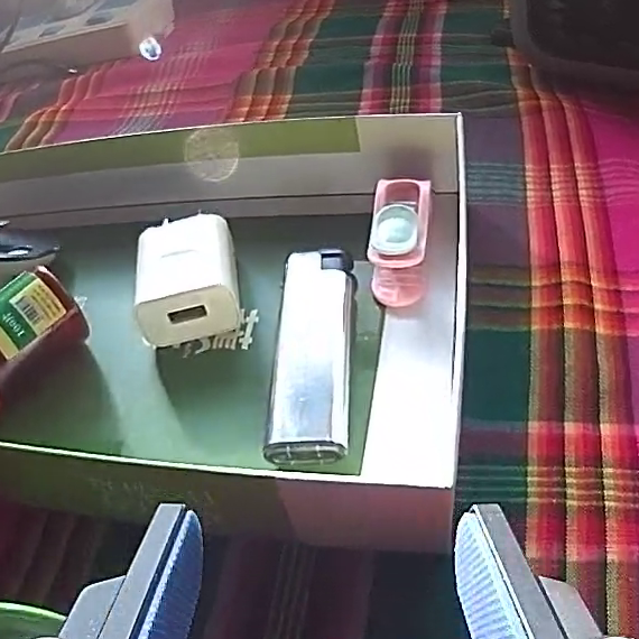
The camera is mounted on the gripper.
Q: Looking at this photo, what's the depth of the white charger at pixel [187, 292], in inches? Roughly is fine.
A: 8in
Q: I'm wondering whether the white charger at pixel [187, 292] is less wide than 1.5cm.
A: no
